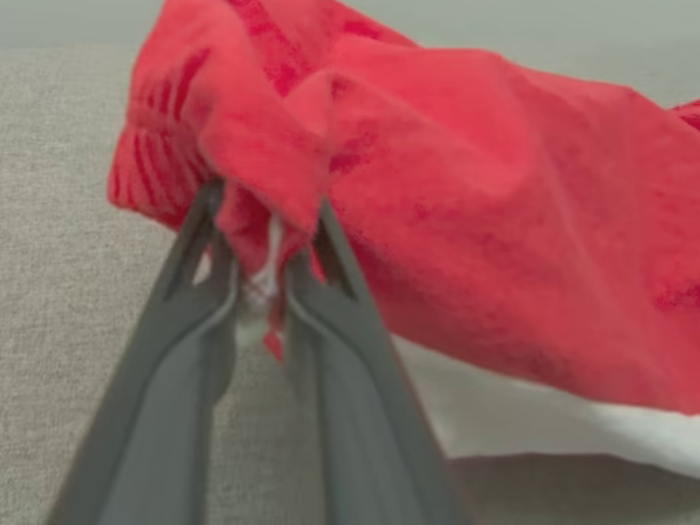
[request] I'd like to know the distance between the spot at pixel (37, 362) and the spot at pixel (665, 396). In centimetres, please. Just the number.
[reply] 17.6
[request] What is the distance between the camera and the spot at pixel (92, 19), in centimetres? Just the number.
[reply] 62.0
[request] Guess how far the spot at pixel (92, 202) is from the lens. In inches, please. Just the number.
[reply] 10.3
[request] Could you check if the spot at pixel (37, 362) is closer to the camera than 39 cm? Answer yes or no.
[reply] Yes.
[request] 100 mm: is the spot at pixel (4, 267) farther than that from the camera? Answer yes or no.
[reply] Yes.
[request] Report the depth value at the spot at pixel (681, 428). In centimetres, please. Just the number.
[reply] 19.1
